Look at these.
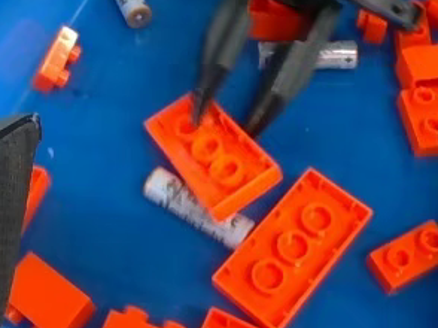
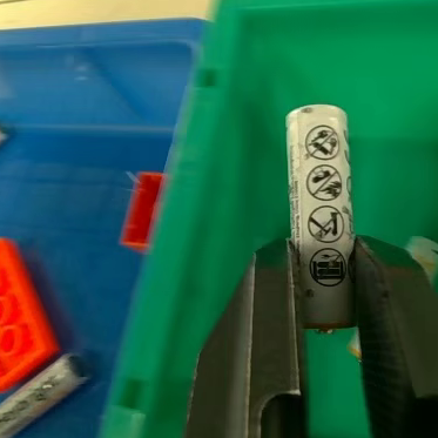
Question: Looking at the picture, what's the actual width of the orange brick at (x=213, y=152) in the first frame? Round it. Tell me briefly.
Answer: 3cm wide.

